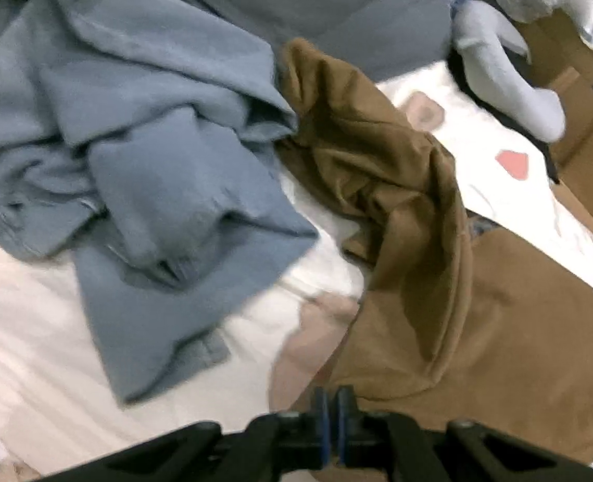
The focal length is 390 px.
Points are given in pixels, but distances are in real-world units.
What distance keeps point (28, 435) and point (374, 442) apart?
290 mm

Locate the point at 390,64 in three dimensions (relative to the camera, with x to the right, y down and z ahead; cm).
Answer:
(14.6, -29.5, 56.0)

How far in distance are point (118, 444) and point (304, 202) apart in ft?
1.04

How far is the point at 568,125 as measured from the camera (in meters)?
0.66

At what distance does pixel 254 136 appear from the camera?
0.41m

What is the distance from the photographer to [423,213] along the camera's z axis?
1.170ft

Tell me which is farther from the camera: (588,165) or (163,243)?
(588,165)

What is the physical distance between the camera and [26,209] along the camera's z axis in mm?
296

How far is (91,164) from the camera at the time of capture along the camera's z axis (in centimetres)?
29.3

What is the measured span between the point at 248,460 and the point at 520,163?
637 mm

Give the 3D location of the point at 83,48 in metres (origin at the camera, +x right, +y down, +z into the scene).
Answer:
(-0.200, -0.186, 0.278)

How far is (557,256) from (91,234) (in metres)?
0.63

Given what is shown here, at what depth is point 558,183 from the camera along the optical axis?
634 mm

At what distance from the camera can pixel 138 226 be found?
289 mm

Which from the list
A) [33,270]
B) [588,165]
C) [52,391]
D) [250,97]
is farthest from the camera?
[588,165]

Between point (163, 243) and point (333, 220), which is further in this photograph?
point (333, 220)

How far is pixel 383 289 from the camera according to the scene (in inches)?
13.57
